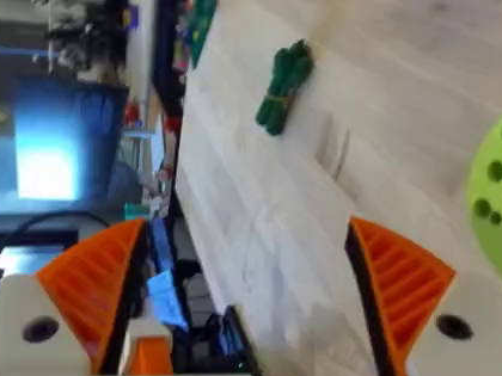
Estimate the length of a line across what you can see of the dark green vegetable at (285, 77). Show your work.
Real size ~ 9.2 cm
Edge pixels: (262, 125), (304, 41)
Size in the image = sqrt((304 - 262)**2 + (125 - 41)**2) = 94 px
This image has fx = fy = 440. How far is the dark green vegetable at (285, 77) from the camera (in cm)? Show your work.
Distance from the camera = focal length * real size / size in the image = 440 * 9.2 / 94 = 43.1 cm
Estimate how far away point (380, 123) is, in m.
0.317
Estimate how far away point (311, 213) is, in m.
0.417
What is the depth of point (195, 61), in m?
0.824
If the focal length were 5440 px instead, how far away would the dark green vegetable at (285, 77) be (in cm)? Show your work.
Distance from the camera = focal length * real size / size in the image = 5440 * 9.2 / 94 = 532.4 cm
